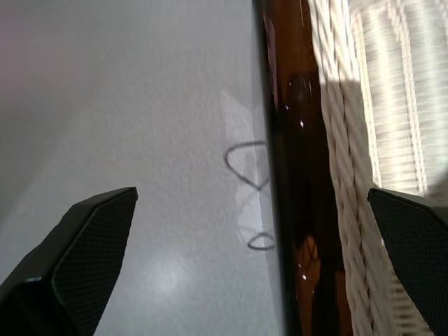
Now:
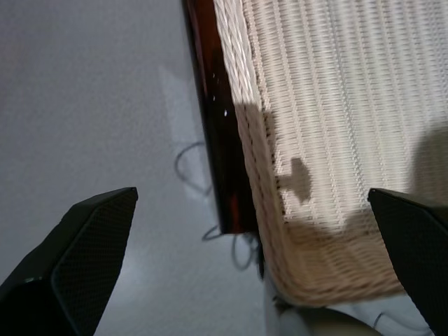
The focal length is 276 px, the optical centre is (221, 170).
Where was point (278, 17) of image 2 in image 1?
[408, 63]
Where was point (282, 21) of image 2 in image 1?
[415, 69]
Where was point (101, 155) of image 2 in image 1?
[153, 184]
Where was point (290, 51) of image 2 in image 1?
[425, 118]
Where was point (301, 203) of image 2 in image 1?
out of view
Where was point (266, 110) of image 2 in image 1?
hidden
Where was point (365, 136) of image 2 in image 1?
out of view
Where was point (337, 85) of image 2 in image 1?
out of view
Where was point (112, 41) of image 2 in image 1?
[174, 63]
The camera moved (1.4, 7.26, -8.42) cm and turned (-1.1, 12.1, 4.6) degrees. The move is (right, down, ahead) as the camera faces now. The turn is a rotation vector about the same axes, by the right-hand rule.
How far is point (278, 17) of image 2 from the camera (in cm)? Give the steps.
Match in image 1: (408, 63)
Lens distortion: small
Without the rotation = (408, 63) rotated by (1.1, -12.1, -4.6) degrees = (326, 57)
Parallax in x = 326 - 278 = 48 px
Pixels from centre = 326 - 221 = 105 px
Depth = (focal length * move right - pixels from centre * move ahead) / parallax = (276 * 1.4 - 105 * (-8.42)) / 48 = (386.4 - (-884.1)) / 48 = 1270.5 / 48 = 26.5 cm
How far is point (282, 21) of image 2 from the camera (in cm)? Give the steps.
Match in image 1: (415, 69)
Lens distortion: small
Without the rotation = (415, 69) rotated by (1.1, -12.1, -4.6) degrees = (332, 63)
Parallax in x = 332 - 282 = 50 px
Pixels from centre = 332 - 221 = 111 px
Depth = (focal length * move right - pixels from centre * move ahead) / parallax = (276 * 1.4 - 111 * (-8.42)) / 50 = (386.4 - (-934.62)) / 50 = 1321.02 / 50 = 26.4 cm
